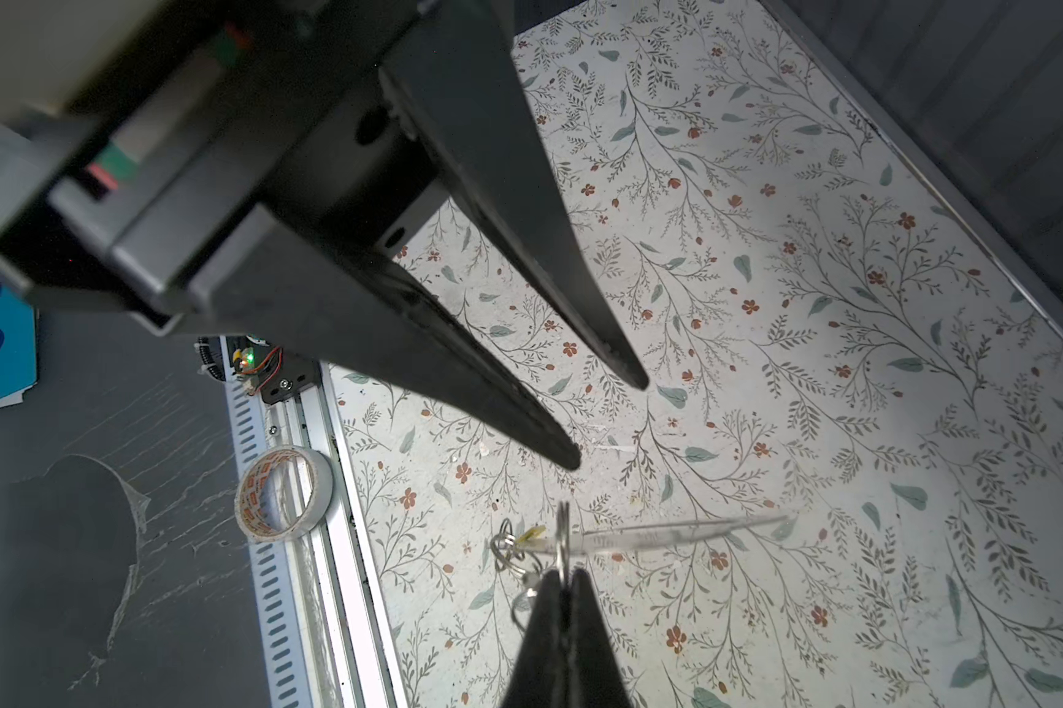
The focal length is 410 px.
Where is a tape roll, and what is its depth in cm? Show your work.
Pixel: (323, 488)
Endpoints: (236, 496), (333, 490)
Size in pixels = sqrt((333 - 236)^2 + (496 - 490)^2) = 97 px
True size ≈ 9.9 cm
Distance = focal length * true size / size in pixels = 410 * 9.9 / 97 = 41.8 cm
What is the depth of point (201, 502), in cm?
46.5
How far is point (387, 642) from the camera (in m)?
0.40
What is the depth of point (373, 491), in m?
0.44
